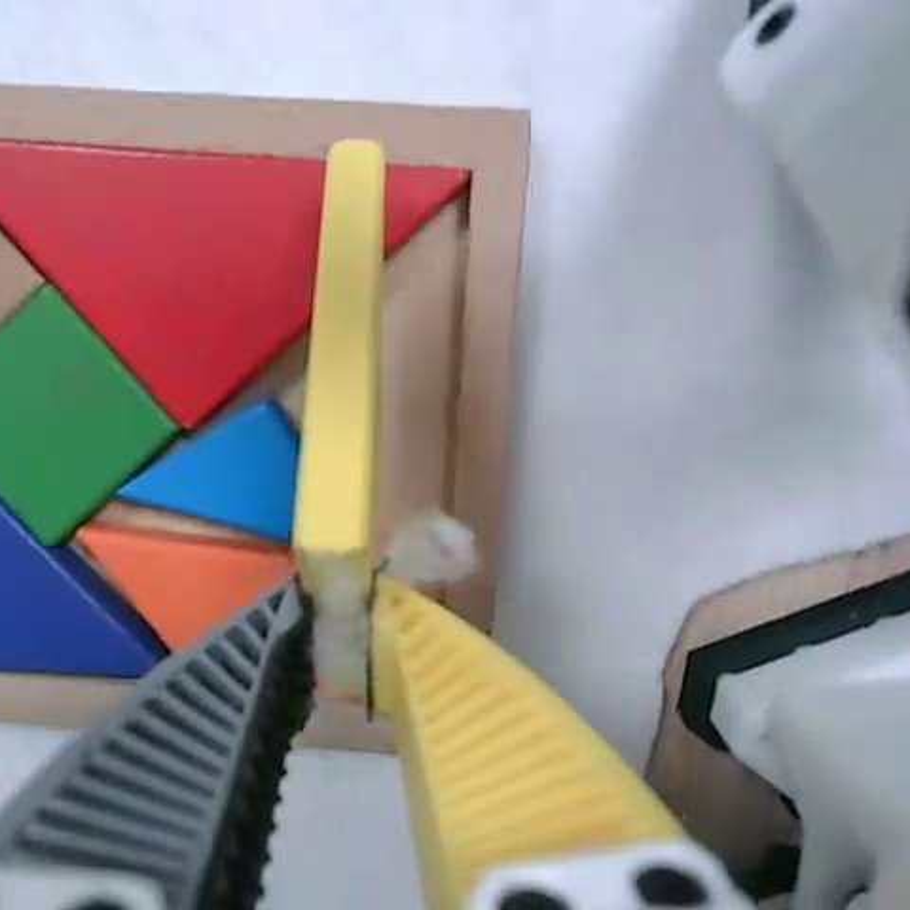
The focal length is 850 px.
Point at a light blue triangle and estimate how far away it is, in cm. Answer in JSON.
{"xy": [230, 478], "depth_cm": 15.8}
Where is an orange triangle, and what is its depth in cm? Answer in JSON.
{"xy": [186, 582], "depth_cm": 16.2}
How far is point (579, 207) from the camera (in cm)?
15.5
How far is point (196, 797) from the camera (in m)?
0.086
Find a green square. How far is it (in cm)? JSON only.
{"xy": [44, 412], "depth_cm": 15.7}
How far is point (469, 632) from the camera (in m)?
0.114
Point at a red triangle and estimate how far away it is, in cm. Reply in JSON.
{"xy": [182, 251], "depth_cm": 15.2}
